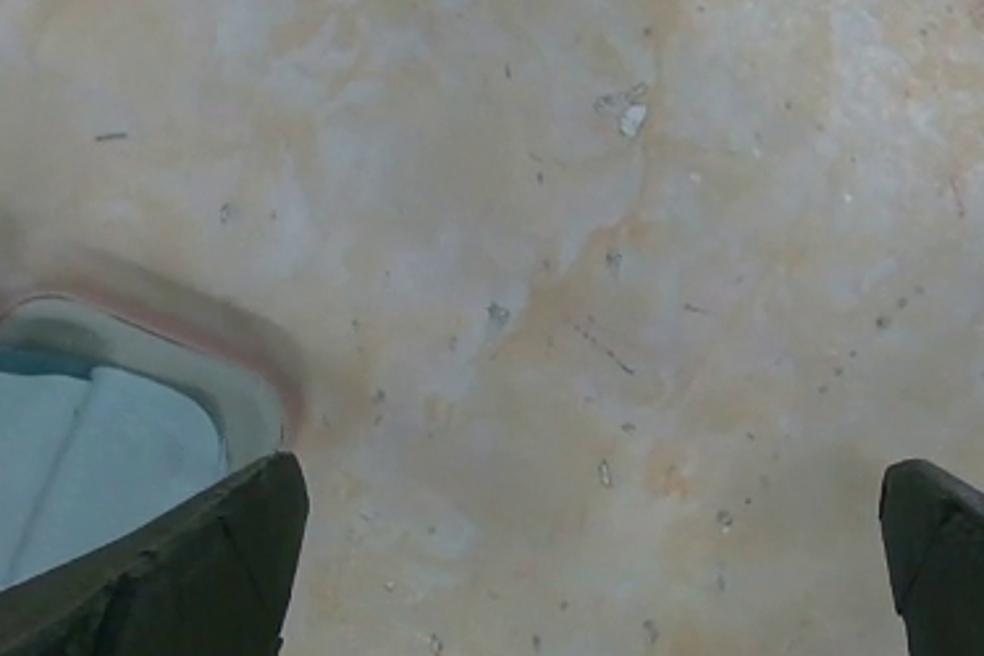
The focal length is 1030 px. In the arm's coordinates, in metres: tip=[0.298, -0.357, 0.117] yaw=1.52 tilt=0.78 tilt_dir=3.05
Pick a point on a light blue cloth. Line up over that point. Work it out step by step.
Light blue cloth: pixel (40, 471)
Spot straight below the gripper: (583, 396)
Gap right in the picture ≈ -0.123 m
Gap up in the picture ≈ -0.013 m
Picture right, in the arm's axes = (cos(yaw), sin(yaw)) = (cos(1.52), sin(1.52)) = (0.051, 0.999)
Picture up, in the arm's axes = (-sin(yaw), cos(yaw)) = (-0.999, 0.051)
Move = gap right × picture right + gap up × picture up = -0.123 × (0.051, 0.999) + (-0.013) × (-0.999, 0.051) = (0.007, -0.124) m
Goal = tip + move = (0.298, -0.357) + (0.007, -0.124) = (0.305, -0.481) m
Distance to move = √(0.007² + (-0.124)²) = 0.124 m
Lined up to begin with (within 0.02 m)? 0.124 ≥ 0.02, so no
